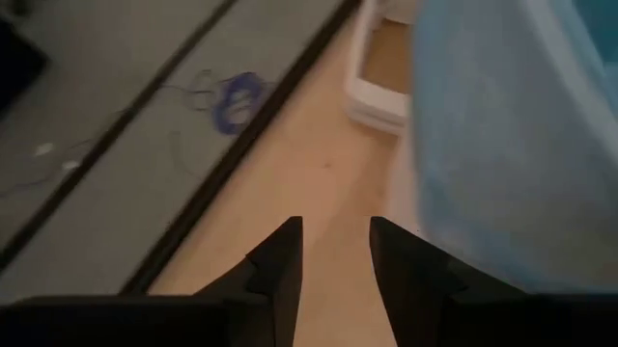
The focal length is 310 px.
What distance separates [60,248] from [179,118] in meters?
0.687

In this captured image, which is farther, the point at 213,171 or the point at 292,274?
the point at 213,171

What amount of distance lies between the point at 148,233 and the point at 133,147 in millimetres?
395

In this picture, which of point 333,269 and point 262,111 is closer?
point 333,269

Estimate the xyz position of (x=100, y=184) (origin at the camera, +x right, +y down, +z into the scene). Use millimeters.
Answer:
(-869, 34, 1283)

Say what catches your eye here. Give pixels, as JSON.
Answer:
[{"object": "blue liner", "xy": [512, 135]}]

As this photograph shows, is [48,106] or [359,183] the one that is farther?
[48,106]

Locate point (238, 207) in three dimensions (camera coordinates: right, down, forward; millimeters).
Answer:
(-83, 36, 356)

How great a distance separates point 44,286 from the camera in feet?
3.783

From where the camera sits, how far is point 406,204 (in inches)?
13.39

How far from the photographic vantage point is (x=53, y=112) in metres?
1.432

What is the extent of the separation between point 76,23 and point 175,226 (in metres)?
1.909

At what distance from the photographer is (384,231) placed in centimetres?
9.3

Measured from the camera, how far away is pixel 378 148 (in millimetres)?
368

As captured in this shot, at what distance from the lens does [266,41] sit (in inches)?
59.18

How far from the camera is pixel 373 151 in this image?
1.205 ft

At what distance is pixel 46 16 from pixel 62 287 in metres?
1.472

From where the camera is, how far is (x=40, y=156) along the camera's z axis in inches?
53.13
